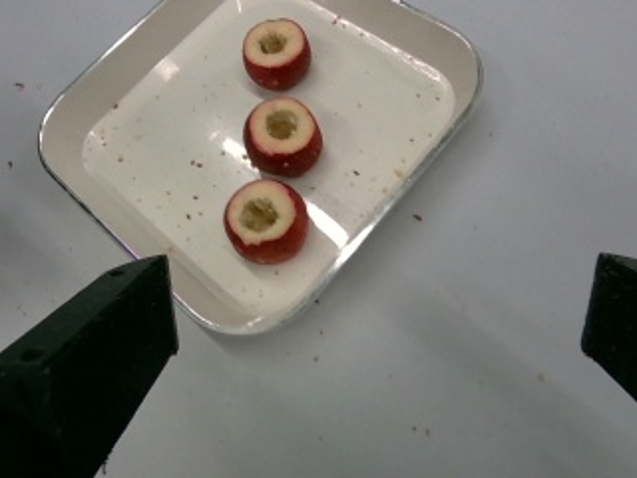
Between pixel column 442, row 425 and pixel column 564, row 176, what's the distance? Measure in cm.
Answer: 10.3 centimeters.
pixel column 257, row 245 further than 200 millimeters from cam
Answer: No.
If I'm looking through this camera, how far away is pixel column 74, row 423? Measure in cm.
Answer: 6.3 centimeters.
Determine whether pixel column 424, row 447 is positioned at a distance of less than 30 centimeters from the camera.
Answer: Yes.
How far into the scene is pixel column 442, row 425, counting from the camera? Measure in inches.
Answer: 5.6 inches.
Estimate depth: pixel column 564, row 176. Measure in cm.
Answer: 16.2 centimeters.
